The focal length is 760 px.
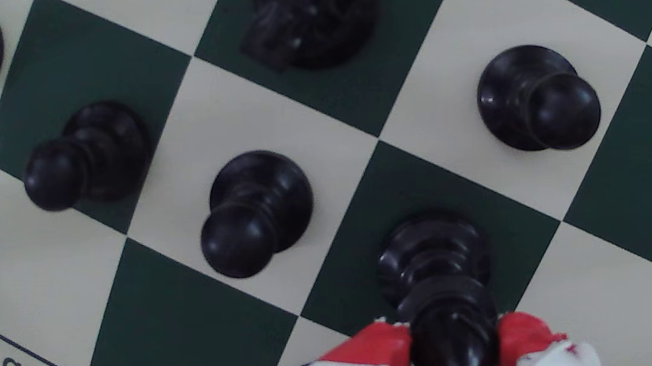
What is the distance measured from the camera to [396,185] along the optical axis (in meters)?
0.133

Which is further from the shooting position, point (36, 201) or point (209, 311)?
point (209, 311)

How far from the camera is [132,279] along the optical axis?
0.140 m

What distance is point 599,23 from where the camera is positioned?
12.5 centimetres

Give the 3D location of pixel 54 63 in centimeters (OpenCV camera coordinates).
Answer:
(-5.3, -2.3, 13.2)

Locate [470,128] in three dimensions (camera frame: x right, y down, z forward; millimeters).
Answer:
(25, -10, 130)

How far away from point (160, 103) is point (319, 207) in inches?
1.37

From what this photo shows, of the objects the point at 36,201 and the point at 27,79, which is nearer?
the point at 36,201

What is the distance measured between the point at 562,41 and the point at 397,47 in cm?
2.9

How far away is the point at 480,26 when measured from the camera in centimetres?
12.6

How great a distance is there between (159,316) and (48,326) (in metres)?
0.027

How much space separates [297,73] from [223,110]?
0.049ft

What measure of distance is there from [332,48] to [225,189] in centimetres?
3.2

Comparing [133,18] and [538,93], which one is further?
[133,18]

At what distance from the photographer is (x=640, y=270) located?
0.439 feet

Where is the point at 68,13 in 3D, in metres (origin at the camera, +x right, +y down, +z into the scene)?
(-0.050, -0.032, 0.130)

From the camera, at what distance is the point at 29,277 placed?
5.60 inches

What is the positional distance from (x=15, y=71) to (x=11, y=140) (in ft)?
0.045

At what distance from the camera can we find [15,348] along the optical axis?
0.480ft

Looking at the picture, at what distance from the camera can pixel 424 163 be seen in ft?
0.433

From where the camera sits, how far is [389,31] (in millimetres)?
127
